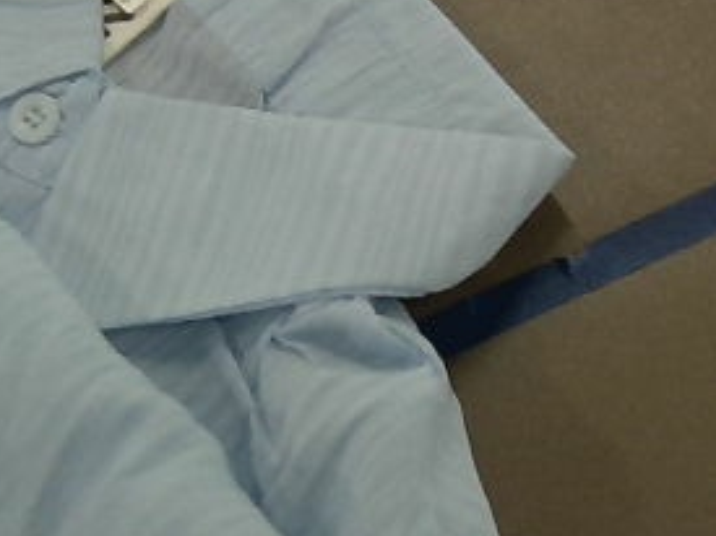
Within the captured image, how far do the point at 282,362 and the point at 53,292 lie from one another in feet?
0.15

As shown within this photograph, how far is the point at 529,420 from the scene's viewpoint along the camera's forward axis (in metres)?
0.23

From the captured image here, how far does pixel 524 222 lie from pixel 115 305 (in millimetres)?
85

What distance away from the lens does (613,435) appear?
0.22 m

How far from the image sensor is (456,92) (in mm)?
255

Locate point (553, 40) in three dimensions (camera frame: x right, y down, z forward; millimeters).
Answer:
(43, -50, 265)

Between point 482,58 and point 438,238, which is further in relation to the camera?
point 482,58

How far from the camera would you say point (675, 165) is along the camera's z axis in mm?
246

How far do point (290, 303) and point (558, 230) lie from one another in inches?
2.21

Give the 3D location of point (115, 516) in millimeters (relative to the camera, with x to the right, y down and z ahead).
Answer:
(-42, 43, 208)

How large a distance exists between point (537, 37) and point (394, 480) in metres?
0.11

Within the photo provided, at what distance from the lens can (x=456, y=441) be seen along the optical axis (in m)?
0.21

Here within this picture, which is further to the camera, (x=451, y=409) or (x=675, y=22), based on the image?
(x=675, y=22)

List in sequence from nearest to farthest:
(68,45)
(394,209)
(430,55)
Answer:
(394,209)
(430,55)
(68,45)

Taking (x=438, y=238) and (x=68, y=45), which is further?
(x=68, y=45)

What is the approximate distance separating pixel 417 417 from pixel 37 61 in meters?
0.14

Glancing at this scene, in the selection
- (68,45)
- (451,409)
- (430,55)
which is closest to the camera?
(451,409)

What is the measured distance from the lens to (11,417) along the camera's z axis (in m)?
0.22

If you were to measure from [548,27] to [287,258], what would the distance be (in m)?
0.08

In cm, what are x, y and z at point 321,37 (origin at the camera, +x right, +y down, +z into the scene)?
(-0.8, -5.2, 27.3)

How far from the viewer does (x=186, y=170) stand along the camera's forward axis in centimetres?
26.0

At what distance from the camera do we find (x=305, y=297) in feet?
0.78

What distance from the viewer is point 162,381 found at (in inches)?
9.38
